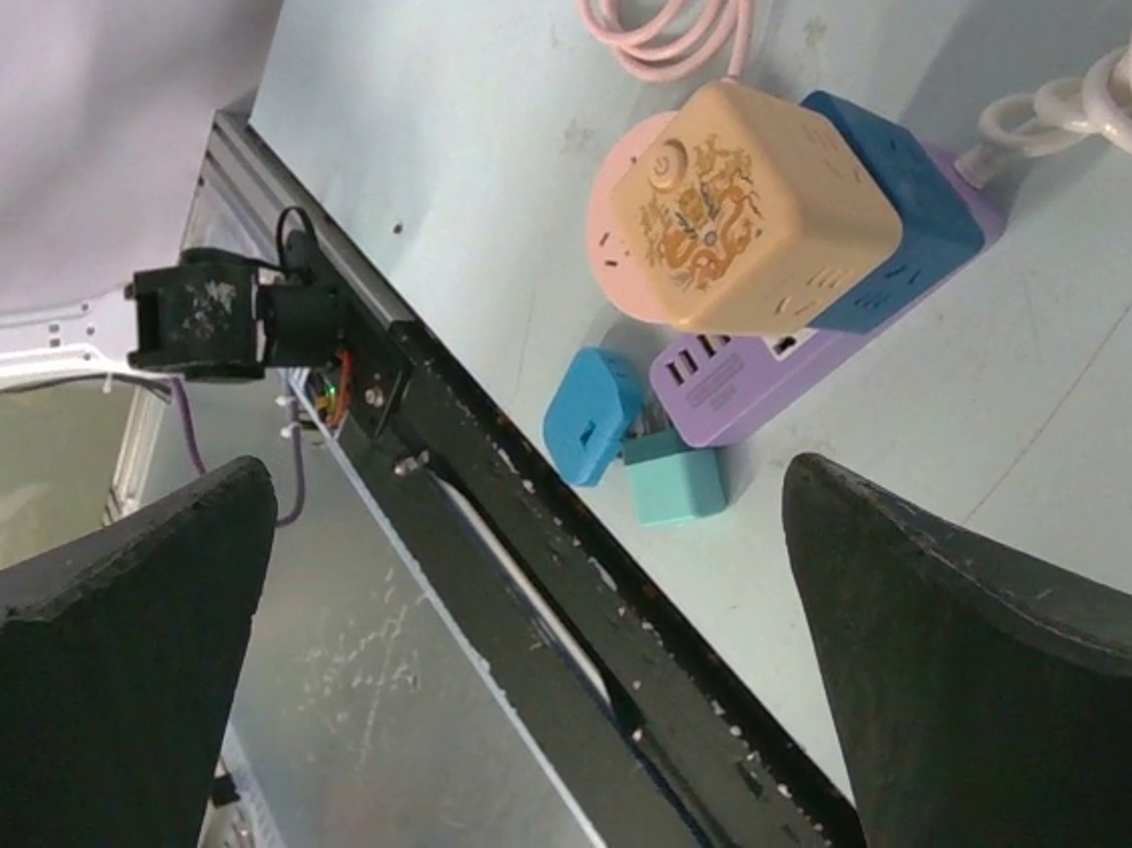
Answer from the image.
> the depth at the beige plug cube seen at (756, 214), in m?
0.232
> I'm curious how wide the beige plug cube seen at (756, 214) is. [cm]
7.4
